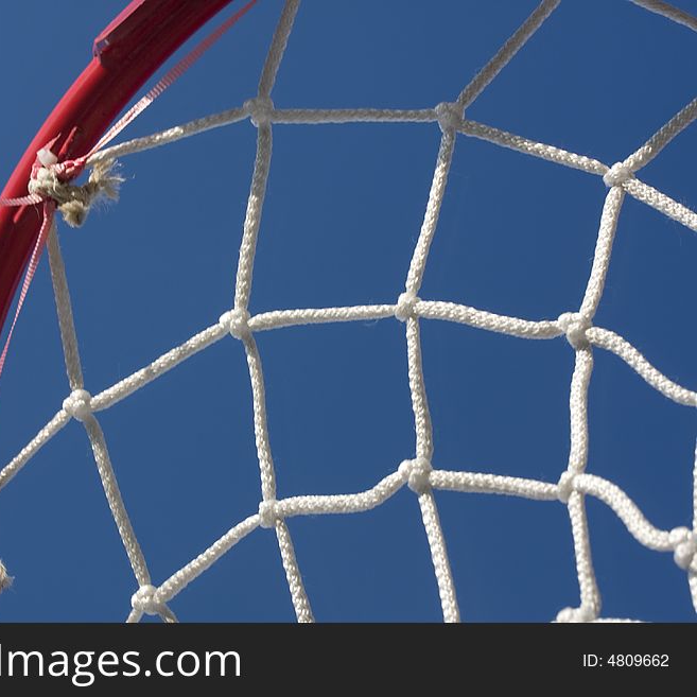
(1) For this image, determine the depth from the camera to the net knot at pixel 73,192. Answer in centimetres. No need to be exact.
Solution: approximately 67 centimetres
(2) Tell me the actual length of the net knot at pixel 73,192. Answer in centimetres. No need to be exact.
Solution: approximately 3 centimetres
